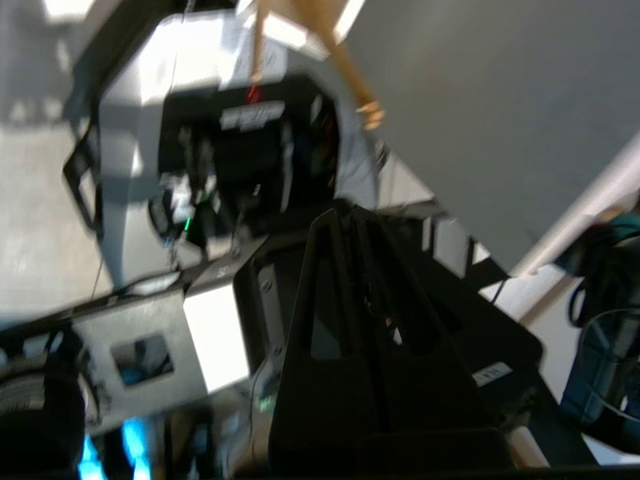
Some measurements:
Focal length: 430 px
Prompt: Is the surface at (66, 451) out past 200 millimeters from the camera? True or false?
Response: true

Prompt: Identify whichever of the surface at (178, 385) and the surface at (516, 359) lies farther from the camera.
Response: surface at (178, 385)

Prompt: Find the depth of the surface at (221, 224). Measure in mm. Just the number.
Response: 822

